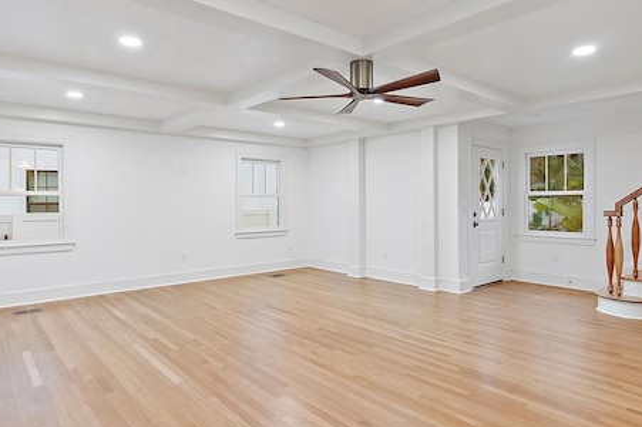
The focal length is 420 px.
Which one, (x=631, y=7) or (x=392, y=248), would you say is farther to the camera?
(x=392, y=248)

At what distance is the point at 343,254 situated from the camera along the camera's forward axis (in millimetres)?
7771

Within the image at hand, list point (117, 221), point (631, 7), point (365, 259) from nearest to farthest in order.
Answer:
1. point (631, 7)
2. point (117, 221)
3. point (365, 259)

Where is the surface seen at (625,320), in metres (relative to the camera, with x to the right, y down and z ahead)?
(3.23, 1.13, 4.50)

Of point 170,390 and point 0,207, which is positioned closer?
point 170,390

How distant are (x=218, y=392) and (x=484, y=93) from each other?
12.5 ft

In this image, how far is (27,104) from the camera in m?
5.18

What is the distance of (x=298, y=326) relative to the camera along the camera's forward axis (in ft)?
14.4

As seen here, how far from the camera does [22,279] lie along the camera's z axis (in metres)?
5.39

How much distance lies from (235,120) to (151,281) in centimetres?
277

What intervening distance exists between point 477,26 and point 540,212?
4774mm

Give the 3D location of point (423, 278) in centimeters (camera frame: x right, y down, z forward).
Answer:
(152, 95, 626)

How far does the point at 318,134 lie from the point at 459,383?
5421 millimetres

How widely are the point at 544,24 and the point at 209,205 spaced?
557cm

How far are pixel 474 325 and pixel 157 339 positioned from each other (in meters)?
3.16

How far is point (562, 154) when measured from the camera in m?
6.29

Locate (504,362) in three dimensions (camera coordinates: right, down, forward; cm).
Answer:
(146, 118, 338)

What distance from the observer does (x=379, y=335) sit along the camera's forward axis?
4.08 metres

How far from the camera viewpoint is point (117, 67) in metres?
3.82

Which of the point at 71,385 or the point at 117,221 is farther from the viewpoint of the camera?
the point at 117,221

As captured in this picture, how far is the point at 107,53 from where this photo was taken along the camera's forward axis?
3.45m

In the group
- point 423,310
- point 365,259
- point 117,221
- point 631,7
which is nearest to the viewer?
point 631,7

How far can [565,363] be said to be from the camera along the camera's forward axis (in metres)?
3.35
